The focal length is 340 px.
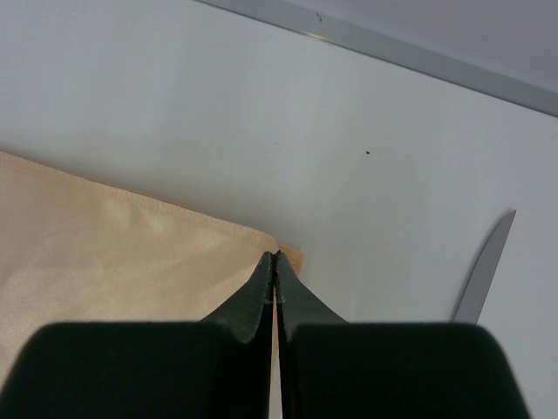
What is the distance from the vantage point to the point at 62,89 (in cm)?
22.3

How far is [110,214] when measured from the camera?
8.55 inches

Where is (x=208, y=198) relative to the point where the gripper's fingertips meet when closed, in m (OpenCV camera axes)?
(-0.044, -0.029, 0.081)

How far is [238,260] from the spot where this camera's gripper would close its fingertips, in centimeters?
8.2

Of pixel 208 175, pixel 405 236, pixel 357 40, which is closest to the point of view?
pixel 208 175

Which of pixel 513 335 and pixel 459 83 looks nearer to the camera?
pixel 513 335

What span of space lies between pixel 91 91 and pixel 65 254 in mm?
109

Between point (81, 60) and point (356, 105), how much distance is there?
197 millimetres

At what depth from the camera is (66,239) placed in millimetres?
211

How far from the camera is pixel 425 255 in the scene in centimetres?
25.3

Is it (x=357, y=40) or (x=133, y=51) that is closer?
(x=133, y=51)

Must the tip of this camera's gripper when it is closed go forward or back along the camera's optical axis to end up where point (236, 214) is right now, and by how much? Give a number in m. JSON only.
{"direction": "forward", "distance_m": 0.083}

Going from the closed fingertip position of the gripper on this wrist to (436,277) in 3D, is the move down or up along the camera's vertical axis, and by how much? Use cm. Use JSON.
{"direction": "down", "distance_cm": 2.9}

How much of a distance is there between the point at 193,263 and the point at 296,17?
20.2 cm

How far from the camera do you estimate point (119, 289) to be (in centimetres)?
21.2

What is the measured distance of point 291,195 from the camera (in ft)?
0.791

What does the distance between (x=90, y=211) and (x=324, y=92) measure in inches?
7.24

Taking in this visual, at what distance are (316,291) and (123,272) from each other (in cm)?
12.6

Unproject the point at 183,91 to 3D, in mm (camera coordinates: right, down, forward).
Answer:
(-66, -83, 238)

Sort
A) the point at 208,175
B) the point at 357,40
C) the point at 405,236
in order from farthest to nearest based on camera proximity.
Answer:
the point at 357,40
the point at 405,236
the point at 208,175

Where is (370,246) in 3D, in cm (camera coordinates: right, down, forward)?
(6.7, 2.6, 24.6)

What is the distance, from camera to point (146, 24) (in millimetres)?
240

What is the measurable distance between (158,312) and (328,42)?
0.234m

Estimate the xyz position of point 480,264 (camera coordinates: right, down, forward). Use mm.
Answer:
(157, 42, 260)

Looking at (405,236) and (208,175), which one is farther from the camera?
(405,236)

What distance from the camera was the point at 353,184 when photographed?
0.824 ft

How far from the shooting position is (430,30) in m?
0.261
